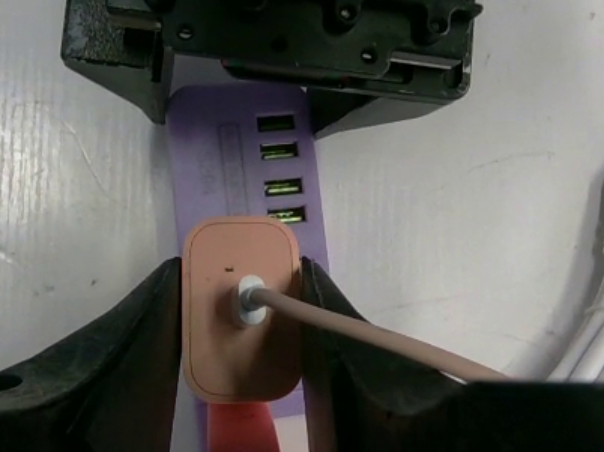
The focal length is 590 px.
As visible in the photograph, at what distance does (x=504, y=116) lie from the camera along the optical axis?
25.2 cm

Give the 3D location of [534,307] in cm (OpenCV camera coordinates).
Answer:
(9.5, 3.3, 25.0)

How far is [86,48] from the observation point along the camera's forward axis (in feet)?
0.442

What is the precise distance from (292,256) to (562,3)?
200 millimetres

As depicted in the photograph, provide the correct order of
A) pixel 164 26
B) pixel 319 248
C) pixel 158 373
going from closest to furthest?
1. pixel 158 373
2. pixel 164 26
3. pixel 319 248

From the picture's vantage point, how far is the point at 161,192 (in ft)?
0.710

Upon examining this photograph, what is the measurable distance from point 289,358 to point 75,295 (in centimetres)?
14.4

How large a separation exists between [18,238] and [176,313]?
11.2cm

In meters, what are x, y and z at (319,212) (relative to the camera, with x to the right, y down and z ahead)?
(0.006, -0.005, 0.199)

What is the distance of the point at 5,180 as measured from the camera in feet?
0.668

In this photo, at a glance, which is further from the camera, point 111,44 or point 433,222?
point 433,222

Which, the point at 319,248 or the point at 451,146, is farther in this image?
the point at 451,146

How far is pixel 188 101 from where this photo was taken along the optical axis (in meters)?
0.190

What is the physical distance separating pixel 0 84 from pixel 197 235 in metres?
0.120

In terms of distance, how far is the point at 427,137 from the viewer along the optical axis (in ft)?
0.799

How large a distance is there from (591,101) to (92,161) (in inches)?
8.33

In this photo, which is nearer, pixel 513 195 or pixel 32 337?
pixel 32 337

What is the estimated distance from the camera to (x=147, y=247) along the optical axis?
214mm

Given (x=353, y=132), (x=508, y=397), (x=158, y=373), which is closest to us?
(x=508, y=397)

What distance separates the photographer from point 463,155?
247 mm

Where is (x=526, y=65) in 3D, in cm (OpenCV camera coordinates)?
(9.6, -6.9, 25.7)

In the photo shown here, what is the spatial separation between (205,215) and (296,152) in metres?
0.037

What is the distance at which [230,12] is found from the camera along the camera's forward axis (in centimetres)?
12.5
